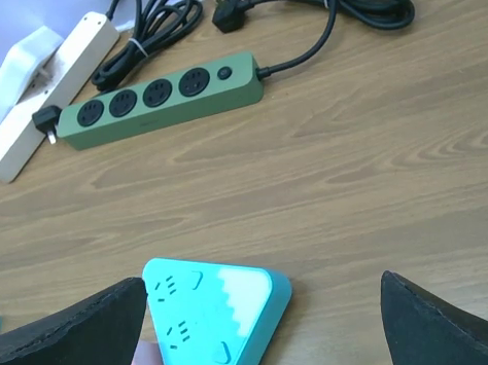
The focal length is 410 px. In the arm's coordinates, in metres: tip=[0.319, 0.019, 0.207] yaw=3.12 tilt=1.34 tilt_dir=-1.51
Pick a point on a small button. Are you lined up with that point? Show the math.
Small button: pixel (224, 73)
Where the gripper would land if lowered vertically: (354, 356)
Error right in the picture ≈ -0.096 m
Error up in the picture ≈ 0.278 m
Picture right, in the arm's axes = (cos(yaw), sin(yaw)) = (cos(3.12), sin(3.12)) = (-1.000, 0.022)
Picture up, in the arm's axes = (-sin(yaw), cos(yaw)) = (-0.022, -1.000)
Move = error right × picture right + error up × picture up = -0.096 × (-1.000, 0.022) + 0.278 × (-0.022, -1.000) = (0.090, -0.280) m
Goal = tip + move = (0.319, 0.019) + (0.090, -0.280) = (0.409, -0.261) m
Distance to move = √(0.090² + (-0.280)²) = 0.294 m
Lined up (within 0.02 m)? 0.294 ≥ 0.02, so no
